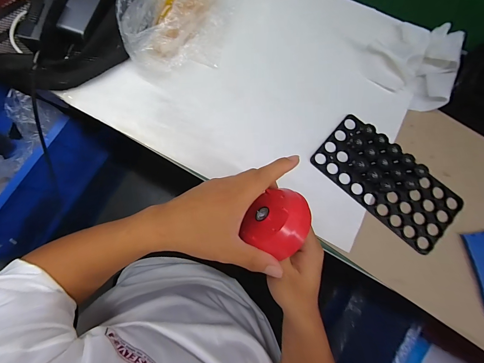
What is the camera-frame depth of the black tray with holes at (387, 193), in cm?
35.7
